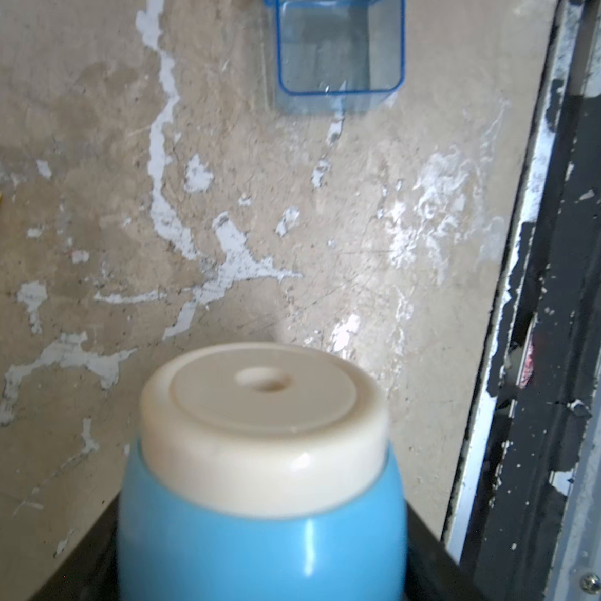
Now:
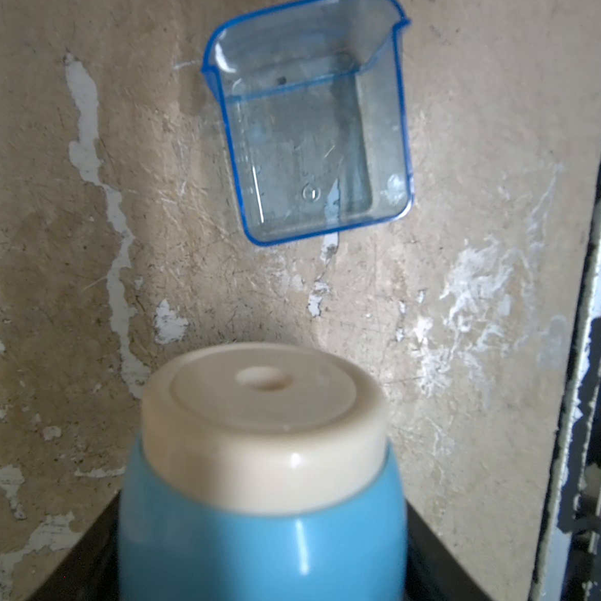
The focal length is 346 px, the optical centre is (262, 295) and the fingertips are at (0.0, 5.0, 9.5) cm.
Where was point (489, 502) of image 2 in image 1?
[436, 364]
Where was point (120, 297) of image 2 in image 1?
[160, 146]
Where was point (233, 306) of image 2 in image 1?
[252, 169]
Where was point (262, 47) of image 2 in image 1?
out of view
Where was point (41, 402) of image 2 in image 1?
[75, 228]
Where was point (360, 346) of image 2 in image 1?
[348, 218]
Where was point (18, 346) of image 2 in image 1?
[63, 174]
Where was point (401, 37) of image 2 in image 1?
out of view
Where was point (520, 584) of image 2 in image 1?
[454, 440]
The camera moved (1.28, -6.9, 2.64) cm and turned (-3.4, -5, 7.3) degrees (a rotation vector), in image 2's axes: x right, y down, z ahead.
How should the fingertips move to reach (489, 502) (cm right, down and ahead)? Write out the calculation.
Match in image 1: (436, 364)
Lens distortion: small
Corrected for the turn = (436, 364) rotated by (3.4, 5, -7.3) degrees = (480, 320)
Shift in y = 320 - 502 = -182 px
Pixels from centre = 320 - 295 = 25 px
Depth = (focal length · move down - pixels from centre · move ahead) / shift = (346 · (-6.9) - 25 · 2.64) / (-182) = (-2387.4 - 66) / (-182) = -2453.4 / (-182) = 13.5 cm
Right of the camera ≈ 8.9 cm
Down from the camera ≈ 7.6 cm
Offset = (right, down, depth) - fingertips = (8.9, 7.6, 13.5) - (0.0, 5.0, 9.5) = (8.9, 2.6, 4.0) cm
Between the fingers? no
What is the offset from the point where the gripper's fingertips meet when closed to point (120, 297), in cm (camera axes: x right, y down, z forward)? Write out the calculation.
Match in image 1: (160, 146)
Lens distortion: small
Corrected for the turn = (160, 146) rotated by (3.4, 5, -7.3) degrees = (171, 137)
Shift in y = 137 - 297 = -160 px
Pixels from centre = 137 - 295 = -158 px
Depth = (focal length · move down - pixels from centre · move ahead) / shift = (346 · (-6.9) - (-158) · 2.64) / (-160) = (-2387.4 - (-417.12)) / (-160) = -1970.28 / (-160) = 12.3 cm
Right of the camera = (x - centre x) · depth / focal length = (120 - 262) · 12.3 / 346 = -5.0 cm
Down from the camera = (y - centre y) · depth / focal length = (297 - 295) · 12.3 / 346 = 0.1 cm
Offset = (right, down, depth) - fingertips = (-5.0, 0.1, 12.3) - (0.0, 5.0, 9.5) = (-5.0, -4.9, 2.8) cm
Between the fingers? no
